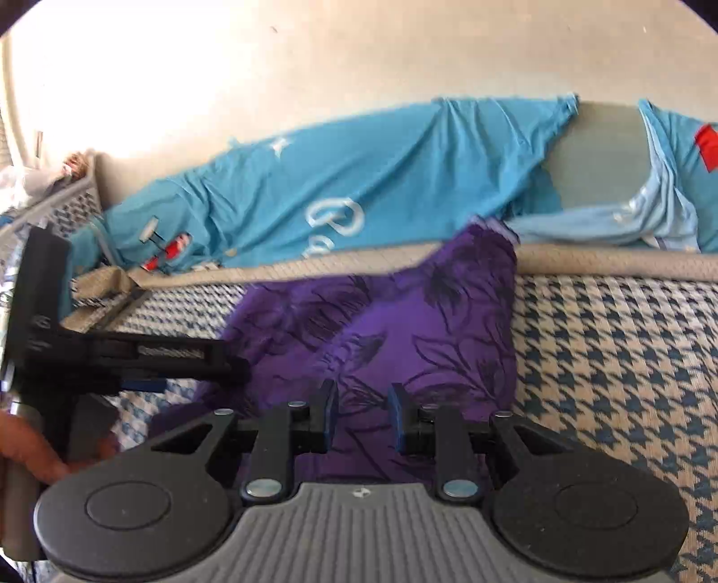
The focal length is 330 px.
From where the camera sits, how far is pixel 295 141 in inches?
15.13

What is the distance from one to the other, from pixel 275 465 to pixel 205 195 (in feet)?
1.616

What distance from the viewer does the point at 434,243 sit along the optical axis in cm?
34.3

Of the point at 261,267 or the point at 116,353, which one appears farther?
the point at 261,267

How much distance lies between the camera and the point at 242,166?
0.418 metres

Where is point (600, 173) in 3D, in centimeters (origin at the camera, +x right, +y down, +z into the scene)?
(24.8, -14.3, 25.9)

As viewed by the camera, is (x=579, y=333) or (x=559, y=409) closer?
(x=559, y=409)

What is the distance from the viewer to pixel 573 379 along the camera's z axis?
19.4 centimetres

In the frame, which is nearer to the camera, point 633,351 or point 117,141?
point 633,351

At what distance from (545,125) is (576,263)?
144 millimetres

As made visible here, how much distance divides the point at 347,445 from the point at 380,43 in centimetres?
45.6

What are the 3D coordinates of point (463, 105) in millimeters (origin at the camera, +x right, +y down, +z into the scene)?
(112, -224, 302)

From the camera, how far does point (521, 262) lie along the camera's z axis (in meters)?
0.296

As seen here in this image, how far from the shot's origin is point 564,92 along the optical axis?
0.292m

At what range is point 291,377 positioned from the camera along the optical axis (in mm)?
217

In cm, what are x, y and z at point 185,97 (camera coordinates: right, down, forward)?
(-32.1, -39.2, 45.7)

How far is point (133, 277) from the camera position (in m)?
0.560

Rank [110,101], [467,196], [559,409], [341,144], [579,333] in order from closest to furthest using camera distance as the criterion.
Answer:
[559,409] < [579,333] < [467,196] < [341,144] < [110,101]

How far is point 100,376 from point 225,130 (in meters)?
0.498

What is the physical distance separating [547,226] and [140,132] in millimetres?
765

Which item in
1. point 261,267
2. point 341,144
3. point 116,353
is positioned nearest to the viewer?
point 116,353

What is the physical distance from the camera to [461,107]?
0.303 metres

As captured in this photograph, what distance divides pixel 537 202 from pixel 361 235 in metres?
0.203
